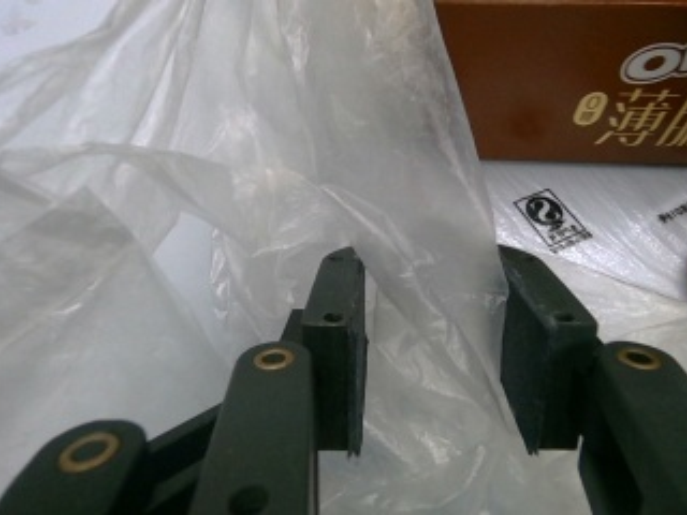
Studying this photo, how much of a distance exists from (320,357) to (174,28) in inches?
6.95

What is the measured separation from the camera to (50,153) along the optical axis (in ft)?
0.534

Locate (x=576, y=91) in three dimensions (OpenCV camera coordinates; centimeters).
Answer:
(6.6, -4.7, 12.6)

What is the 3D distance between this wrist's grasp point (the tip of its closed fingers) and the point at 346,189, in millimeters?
29

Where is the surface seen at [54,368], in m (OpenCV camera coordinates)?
(-0.064, 0.025, 0.108)

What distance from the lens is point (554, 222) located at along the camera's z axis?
0.141 meters

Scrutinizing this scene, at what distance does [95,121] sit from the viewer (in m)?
0.172

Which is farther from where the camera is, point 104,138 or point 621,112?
point 104,138

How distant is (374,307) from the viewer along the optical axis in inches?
4.07

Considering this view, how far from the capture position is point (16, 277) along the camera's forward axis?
12.5 centimetres

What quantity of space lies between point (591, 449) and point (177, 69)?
0.183m

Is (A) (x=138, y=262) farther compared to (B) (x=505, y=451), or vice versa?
(A) (x=138, y=262)

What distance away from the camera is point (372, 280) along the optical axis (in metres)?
0.106

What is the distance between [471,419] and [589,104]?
0.097m

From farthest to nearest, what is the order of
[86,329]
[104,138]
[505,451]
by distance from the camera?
[104,138], [86,329], [505,451]

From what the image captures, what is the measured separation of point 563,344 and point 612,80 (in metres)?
0.091

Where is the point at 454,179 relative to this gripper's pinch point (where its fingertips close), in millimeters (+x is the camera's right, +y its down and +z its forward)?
(4, -23, -19)

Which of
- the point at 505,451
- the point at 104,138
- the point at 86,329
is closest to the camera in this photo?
the point at 505,451

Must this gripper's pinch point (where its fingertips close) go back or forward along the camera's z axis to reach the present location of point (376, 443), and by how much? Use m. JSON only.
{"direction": "back", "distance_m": 0.021}

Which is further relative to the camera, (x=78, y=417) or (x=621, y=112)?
(x=621, y=112)

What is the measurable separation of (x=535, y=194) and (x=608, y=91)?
0.036 meters

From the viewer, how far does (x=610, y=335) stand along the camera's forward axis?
104 millimetres

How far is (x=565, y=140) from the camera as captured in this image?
141 mm

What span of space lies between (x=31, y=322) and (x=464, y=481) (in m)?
0.105

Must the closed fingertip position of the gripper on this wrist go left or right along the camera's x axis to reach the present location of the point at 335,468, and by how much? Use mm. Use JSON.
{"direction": "left", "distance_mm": 20}

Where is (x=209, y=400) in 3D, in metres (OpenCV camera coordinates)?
(-0.029, 0.031, 0.103)

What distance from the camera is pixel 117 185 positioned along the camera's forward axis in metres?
0.148
